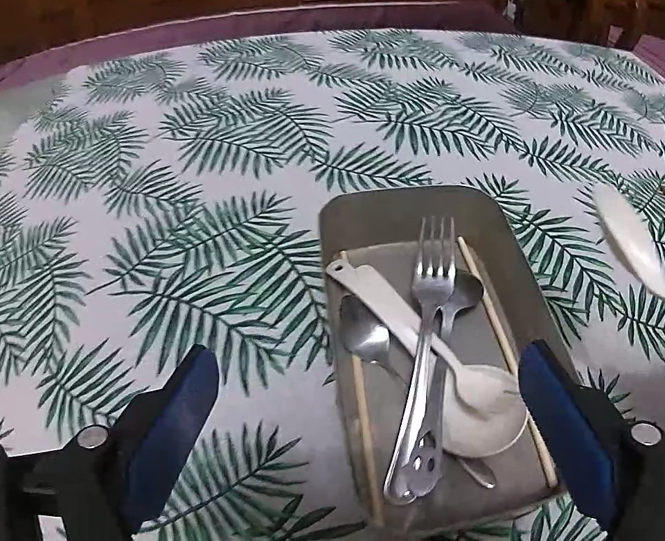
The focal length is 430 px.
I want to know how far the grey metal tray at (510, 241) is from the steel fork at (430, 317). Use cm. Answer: Roughly 7.2 cm.
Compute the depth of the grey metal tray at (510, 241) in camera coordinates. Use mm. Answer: 257 mm or so.
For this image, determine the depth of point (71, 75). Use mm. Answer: Close to 610 mm.
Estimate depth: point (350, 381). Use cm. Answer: 25.1 cm, roughly.
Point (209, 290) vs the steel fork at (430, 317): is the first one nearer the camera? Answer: nope
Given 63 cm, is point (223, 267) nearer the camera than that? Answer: yep
